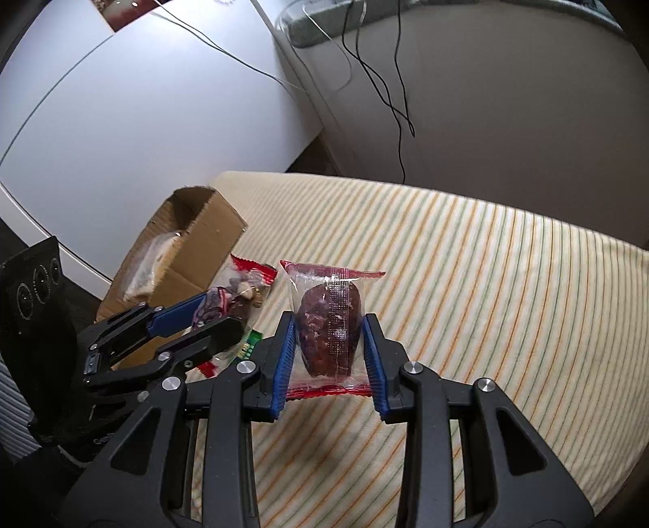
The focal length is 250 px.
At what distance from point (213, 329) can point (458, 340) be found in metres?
0.150

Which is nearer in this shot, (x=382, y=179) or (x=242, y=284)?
(x=242, y=284)

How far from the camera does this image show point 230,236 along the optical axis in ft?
0.922

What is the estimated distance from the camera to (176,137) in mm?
367

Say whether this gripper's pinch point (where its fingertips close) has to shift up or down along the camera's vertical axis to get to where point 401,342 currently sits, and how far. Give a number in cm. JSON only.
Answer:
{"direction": "down", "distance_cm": 2.2}

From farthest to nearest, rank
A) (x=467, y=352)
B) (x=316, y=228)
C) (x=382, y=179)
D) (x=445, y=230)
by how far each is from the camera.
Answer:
1. (x=382, y=179)
2. (x=316, y=228)
3. (x=445, y=230)
4. (x=467, y=352)

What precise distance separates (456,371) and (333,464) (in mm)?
104

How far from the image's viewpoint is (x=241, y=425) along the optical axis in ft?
0.174

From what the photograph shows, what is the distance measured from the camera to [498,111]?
1.035ft

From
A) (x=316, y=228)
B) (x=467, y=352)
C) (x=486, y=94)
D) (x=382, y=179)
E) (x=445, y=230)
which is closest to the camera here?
(x=467, y=352)

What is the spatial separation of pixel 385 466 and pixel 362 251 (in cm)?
16.8

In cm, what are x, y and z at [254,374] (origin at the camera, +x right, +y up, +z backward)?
(-2.3, -3.9, -7.3)

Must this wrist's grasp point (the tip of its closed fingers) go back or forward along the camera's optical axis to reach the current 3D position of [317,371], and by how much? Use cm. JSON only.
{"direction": "back", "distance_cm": 2.4}

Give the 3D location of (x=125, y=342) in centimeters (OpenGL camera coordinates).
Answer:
(-13.9, -6.0, -12.4)

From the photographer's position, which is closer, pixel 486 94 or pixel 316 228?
pixel 316 228

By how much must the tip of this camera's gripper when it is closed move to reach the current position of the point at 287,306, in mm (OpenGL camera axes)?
(-34, -7, -83)

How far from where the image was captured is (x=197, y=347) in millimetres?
113

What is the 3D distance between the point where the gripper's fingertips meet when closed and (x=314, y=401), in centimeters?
7.4

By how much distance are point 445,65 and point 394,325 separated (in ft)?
1.448

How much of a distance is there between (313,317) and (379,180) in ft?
2.146

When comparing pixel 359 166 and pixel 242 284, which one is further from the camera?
pixel 359 166

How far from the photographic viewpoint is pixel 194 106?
0.369 meters

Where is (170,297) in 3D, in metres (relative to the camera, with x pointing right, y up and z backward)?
(-0.163, -0.043, -0.225)

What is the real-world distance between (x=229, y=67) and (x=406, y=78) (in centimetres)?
36.1

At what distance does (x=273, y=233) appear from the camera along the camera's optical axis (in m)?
0.270

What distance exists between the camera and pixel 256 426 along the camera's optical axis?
6.26 inches

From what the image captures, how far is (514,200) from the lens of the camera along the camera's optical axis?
17.36 inches
